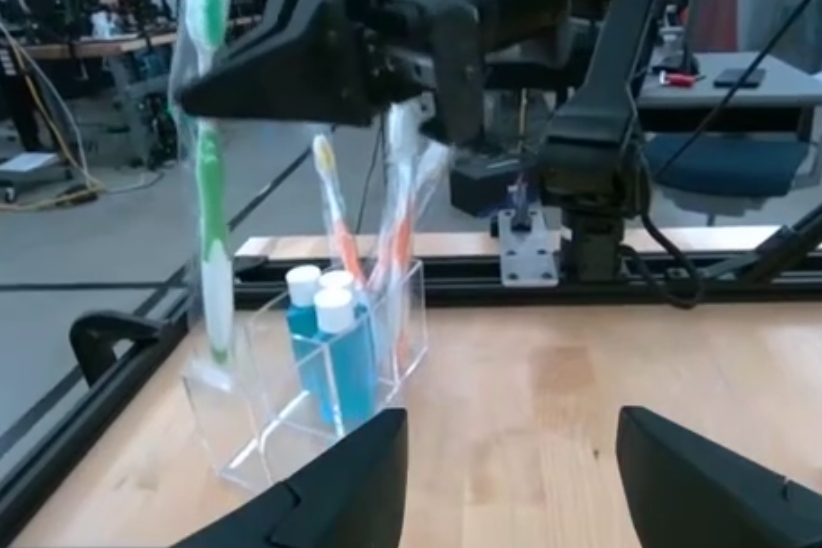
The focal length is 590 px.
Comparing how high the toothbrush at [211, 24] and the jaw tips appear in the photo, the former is higher.
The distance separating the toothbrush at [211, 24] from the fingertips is 0.221 m.
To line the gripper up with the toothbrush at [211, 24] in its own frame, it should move 0.111 m left and 0.090 m up.
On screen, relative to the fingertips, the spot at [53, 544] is lower.
